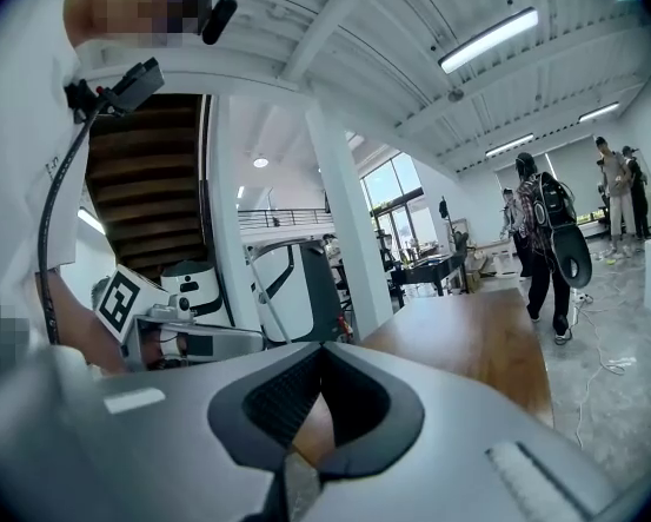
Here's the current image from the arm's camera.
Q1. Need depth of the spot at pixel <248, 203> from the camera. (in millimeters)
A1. 6648 mm

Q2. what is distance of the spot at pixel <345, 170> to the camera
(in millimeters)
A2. 1335 mm

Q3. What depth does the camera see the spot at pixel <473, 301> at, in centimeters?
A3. 70.6 cm

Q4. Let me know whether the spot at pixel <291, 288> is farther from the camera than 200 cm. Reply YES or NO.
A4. NO

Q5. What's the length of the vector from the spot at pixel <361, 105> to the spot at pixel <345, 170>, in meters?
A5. 1.377 m

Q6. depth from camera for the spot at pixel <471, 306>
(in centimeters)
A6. 66.3 cm

